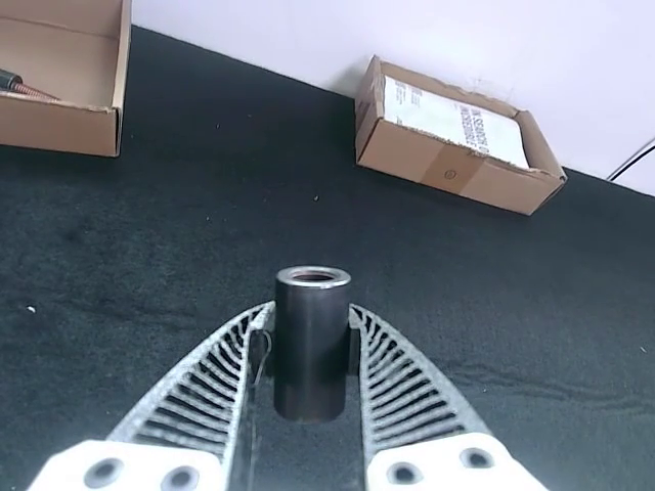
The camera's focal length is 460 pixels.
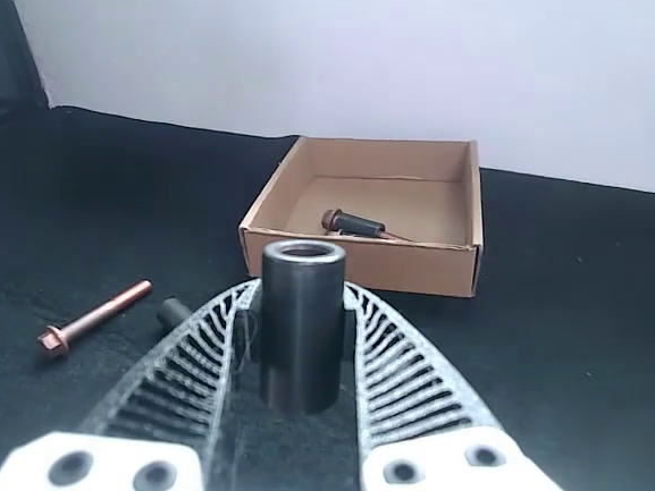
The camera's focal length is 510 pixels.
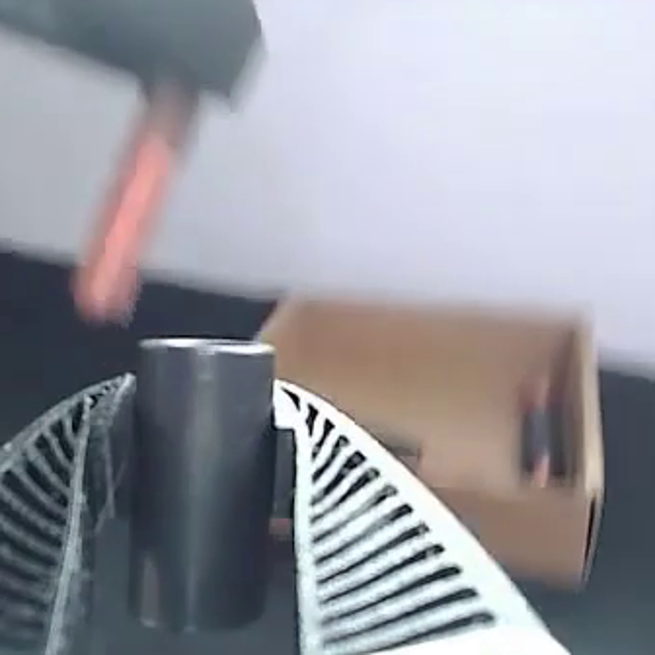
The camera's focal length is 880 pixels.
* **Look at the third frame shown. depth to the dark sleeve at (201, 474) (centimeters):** 11.9
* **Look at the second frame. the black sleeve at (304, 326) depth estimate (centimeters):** 11.9
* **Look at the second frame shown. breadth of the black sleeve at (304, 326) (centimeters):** 2.0
